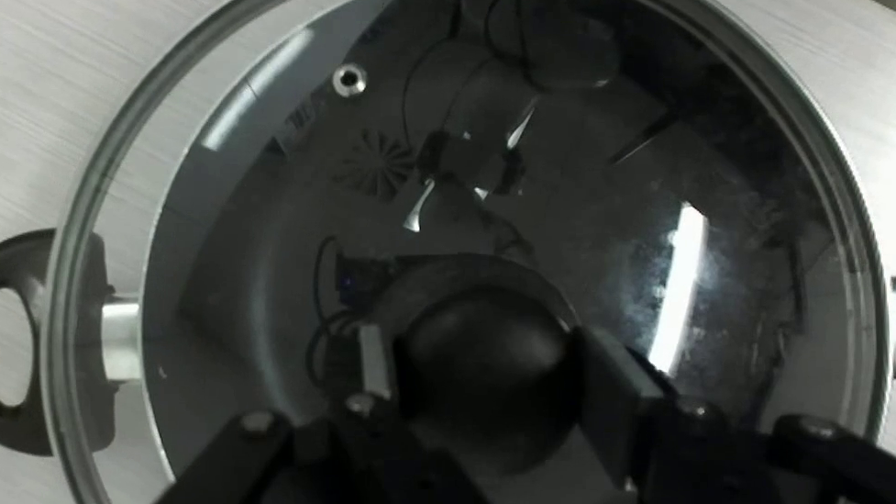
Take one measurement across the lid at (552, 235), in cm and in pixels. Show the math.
True size ≈ 24.8 cm
Endpoints: (53, 262), (865, 219)
Size in the image = √((865 - 53)² + (262 - 219)²) = 813 px
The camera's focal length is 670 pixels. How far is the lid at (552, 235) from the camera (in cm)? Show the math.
Depth = focal length · true size / size in the image = 670 · 24.8 / 813 = 20.4 cm
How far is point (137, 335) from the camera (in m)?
0.22
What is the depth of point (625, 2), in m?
0.20
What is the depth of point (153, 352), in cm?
21.5
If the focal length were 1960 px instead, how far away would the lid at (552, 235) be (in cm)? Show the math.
Depth = focal length · true size / size in the image = 1960 · 24.8 / 813 = 59.8 cm
